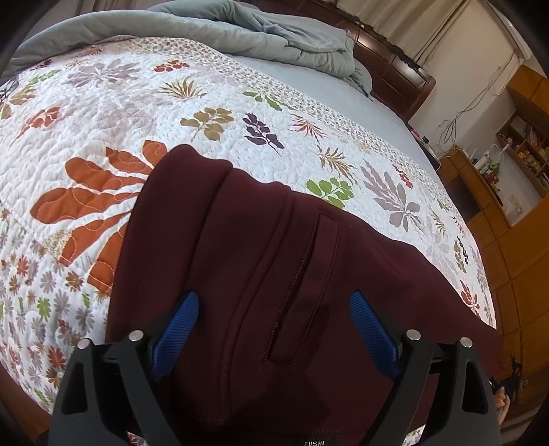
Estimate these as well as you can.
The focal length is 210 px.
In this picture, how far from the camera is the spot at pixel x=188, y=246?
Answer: About 9.9 centimeters.
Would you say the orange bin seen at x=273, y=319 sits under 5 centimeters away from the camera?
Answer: I don't see an orange bin.
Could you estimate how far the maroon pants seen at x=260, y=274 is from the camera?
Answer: About 10.3 centimeters.
